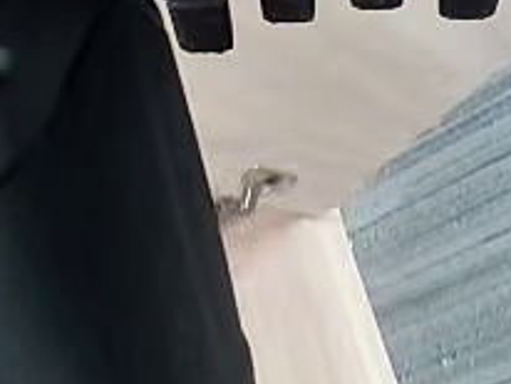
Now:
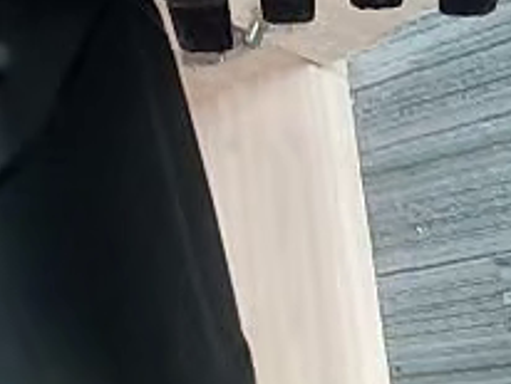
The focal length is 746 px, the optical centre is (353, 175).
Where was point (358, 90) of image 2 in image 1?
[355, 232]
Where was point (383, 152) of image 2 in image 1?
[391, 289]
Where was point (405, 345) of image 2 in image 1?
out of view
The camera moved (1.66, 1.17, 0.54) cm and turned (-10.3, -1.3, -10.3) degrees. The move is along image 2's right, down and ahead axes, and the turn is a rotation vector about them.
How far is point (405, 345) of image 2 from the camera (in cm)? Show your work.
Same point in image 1: out of view, so can't triangulate
Estimated depth: about 65.8 cm
